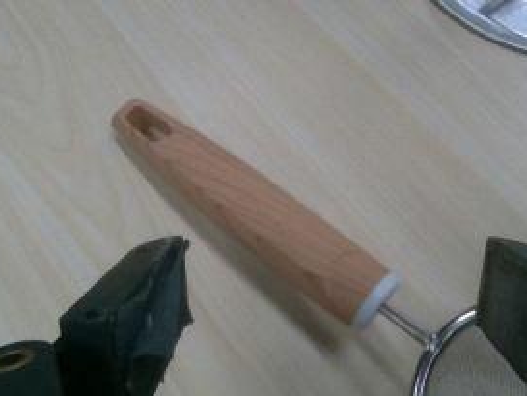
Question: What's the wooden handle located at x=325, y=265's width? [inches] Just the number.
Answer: 0.8

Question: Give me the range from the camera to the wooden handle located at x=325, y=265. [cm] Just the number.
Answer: 12.4

